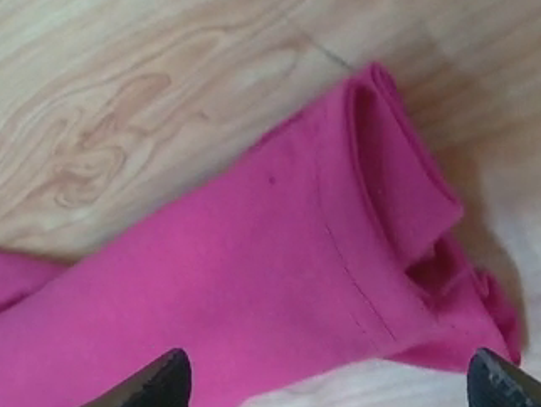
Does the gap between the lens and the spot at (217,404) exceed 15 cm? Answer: yes
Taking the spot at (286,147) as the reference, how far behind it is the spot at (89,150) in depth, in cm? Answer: It's 7.6 cm farther away.
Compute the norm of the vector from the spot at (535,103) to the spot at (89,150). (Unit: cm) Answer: About 16.9 cm apart.
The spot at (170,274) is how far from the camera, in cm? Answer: It's about 22.4 cm away.
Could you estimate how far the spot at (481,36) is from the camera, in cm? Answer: 18.7 cm from the camera.
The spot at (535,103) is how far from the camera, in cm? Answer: That's 18.4 cm.
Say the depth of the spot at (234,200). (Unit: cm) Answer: I'd say 20.4 cm.
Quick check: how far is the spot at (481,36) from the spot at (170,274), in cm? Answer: Straight line: 12.4 cm.
